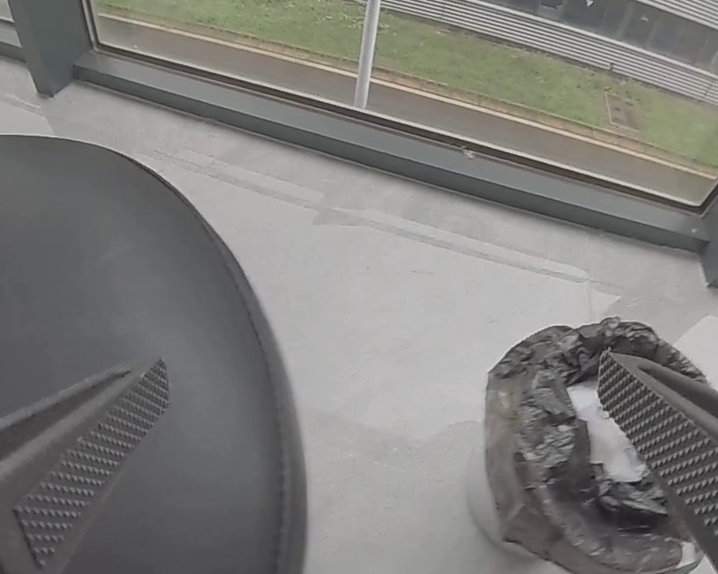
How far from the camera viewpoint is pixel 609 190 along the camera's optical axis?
0.80 m

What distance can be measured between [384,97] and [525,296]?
43.8 cm

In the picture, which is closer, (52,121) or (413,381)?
(413,381)

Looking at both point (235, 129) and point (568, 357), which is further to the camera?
point (235, 129)

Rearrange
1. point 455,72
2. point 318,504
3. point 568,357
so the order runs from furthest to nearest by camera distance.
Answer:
point 455,72
point 318,504
point 568,357

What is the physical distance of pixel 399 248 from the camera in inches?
29.60

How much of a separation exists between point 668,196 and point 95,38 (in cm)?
129.0

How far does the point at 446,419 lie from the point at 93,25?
1.04 m

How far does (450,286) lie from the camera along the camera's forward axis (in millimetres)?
725

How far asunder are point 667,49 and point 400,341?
0.62 meters

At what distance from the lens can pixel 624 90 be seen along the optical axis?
65.3cm

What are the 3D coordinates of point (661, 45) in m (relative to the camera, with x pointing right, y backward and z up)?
(0.488, -0.569, 0.352)

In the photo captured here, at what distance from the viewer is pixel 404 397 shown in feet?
2.08

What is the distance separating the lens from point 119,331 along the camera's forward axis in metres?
0.17

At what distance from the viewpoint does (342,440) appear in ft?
1.96

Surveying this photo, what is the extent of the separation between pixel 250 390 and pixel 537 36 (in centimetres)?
70.2

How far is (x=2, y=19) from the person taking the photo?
0.90 meters

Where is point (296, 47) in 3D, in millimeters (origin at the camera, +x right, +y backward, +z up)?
(-120, -764, 432)

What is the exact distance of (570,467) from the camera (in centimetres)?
37.9

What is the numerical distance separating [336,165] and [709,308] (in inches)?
29.39

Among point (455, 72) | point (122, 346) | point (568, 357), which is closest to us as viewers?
point (122, 346)

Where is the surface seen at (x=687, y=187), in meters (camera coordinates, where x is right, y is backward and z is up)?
(0.647, -0.769, 0.156)

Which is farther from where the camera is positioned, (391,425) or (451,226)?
(451,226)
